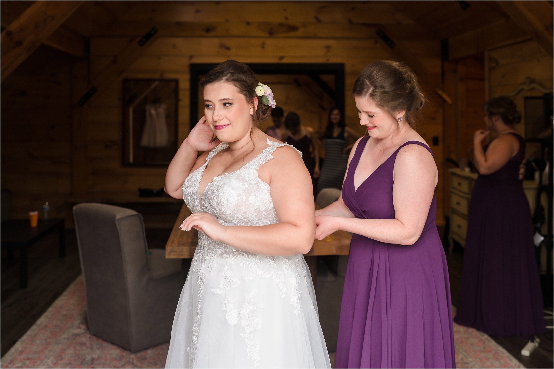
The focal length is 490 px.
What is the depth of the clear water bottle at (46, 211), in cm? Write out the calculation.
Endpoints: (45, 202), (46, 219)
Real size ≈ 18.2 cm
Size in pixels = √((46 - 45)² + (219 - 202)²) = 17 px
Depth = focal length · real size / size in pixels = 490 · 18.2 / 17 = 524.6 cm
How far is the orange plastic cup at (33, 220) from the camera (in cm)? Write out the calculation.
Endpoints: (33, 211), (35, 227)
Real size ≈ 16.2 cm
Size in pixels = √((35 - 33)² + (227 - 211)²) = 16 px
Depth = focal length · real size / size in pixels = 490 · 16.2 / 16 = 496.1 cm
